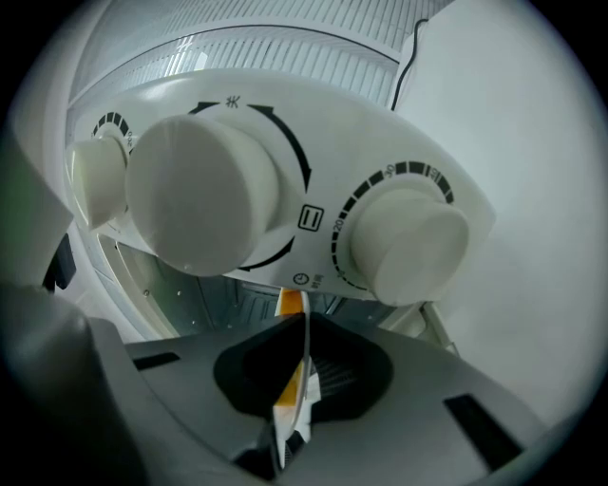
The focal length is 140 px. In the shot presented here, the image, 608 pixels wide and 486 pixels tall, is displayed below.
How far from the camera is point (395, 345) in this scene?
0.05 meters

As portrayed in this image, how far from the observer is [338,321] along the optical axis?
0.09m

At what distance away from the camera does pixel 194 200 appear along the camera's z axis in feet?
0.15

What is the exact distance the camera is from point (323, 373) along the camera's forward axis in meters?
0.08

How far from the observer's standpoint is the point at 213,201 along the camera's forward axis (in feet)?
0.15

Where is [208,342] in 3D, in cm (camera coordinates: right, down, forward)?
(-4.7, 4.7, 5.3)

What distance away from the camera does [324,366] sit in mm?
81

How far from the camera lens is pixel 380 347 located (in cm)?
5.5

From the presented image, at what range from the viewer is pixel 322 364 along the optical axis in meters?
0.08

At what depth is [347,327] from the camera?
0.259ft

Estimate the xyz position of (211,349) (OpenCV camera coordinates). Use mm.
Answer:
(-42, 47, 48)
